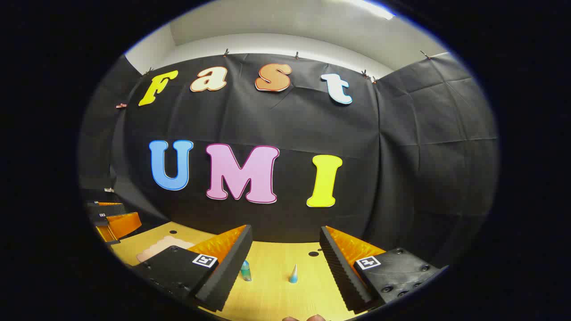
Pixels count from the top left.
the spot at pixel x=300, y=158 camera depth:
70 centimetres.
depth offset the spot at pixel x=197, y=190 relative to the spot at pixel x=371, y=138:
-14 centimetres.
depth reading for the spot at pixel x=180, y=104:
58 centimetres.
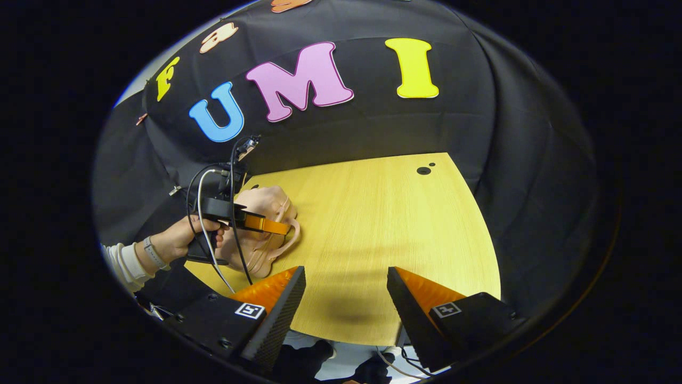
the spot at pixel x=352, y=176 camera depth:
70 centimetres.
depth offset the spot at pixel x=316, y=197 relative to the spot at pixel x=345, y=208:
9 centimetres.
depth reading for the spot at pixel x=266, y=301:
8 centimetres.
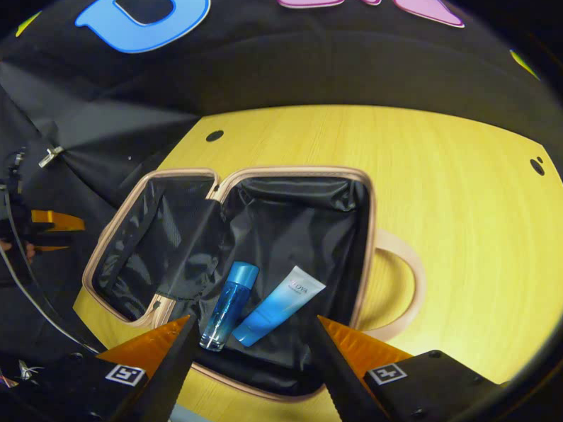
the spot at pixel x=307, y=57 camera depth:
37 centimetres.
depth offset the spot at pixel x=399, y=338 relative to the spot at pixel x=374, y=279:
-6 centimetres.
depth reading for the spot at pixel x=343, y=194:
30 centimetres.
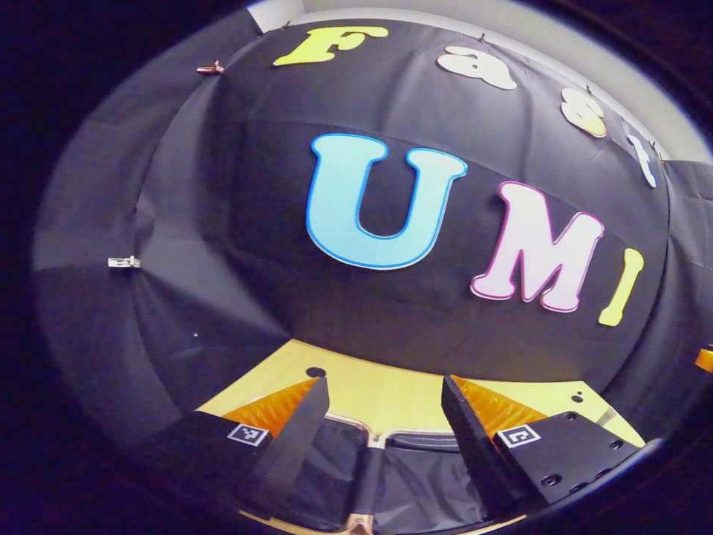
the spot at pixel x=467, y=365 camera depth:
56 centimetres.
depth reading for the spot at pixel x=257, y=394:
43 centimetres.
